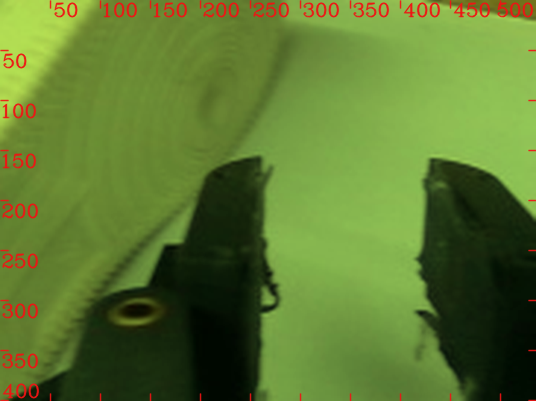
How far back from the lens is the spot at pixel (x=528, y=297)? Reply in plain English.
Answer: Relative to the camera, the spot at pixel (x=528, y=297) sits at a depth of 73 mm.
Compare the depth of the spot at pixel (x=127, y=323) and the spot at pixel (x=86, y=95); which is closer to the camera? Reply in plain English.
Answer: Measured from the camera, the closer of the spot at pixel (x=127, y=323) and the spot at pixel (x=86, y=95) is the spot at pixel (x=127, y=323).
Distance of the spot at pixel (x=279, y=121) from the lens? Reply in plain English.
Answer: The image puts the spot at pixel (x=279, y=121) at a depth of 188 mm.
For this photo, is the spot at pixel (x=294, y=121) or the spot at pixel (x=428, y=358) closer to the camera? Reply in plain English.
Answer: Out of the spot at pixel (x=294, y=121) and the spot at pixel (x=428, y=358), closest to the camera is the spot at pixel (x=428, y=358).
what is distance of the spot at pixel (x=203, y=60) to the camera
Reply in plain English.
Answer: The depth of the spot at pixel (x=203, y=60) is 150 mm.
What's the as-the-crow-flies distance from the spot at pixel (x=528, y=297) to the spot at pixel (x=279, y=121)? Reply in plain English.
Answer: The distance separating the spot at pixel (x=528, y=297) and the spot at pixel (x=279, y=121) is roughly 123 mm.
